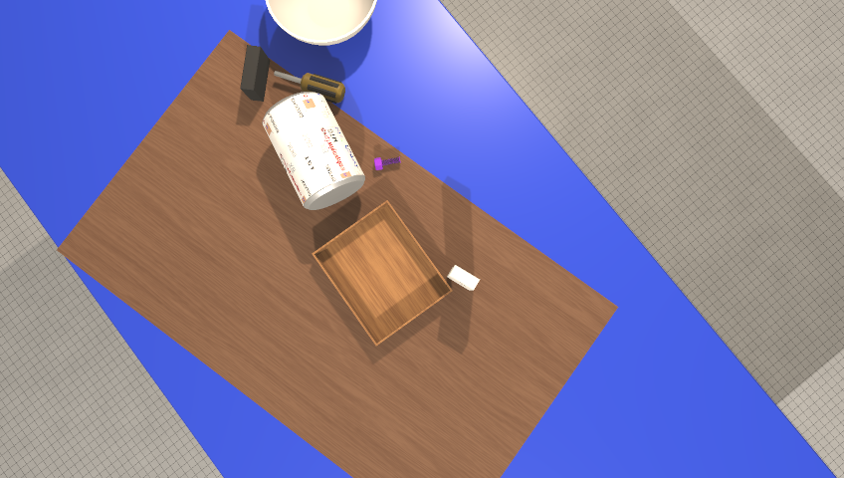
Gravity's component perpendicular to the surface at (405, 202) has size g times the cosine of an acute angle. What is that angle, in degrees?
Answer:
0 deg
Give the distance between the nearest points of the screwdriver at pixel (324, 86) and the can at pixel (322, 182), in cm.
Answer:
0.9 cm
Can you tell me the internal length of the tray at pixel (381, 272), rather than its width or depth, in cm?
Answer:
12.0 cm
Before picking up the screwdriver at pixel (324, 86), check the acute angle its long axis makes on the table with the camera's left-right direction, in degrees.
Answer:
18 deg
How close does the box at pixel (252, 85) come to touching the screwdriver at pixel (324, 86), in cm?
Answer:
1.1 cm
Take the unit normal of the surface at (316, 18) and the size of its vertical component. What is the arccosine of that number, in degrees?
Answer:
1 deg
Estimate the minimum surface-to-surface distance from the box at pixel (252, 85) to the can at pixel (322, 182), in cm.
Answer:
3.9 cm
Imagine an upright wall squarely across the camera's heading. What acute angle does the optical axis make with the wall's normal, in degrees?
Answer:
85 deg
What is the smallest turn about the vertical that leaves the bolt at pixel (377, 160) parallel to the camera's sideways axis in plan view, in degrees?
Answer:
11 deg
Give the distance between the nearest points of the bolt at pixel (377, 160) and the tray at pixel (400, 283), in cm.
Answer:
3.9 cm
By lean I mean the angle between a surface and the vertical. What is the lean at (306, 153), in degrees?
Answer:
81 deg
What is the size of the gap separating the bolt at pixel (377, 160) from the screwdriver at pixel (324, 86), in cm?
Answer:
7.7 cm
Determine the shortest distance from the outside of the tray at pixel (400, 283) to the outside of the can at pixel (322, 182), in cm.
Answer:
2.9 cm
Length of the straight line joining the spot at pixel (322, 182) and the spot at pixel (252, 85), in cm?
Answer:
15.1 cm
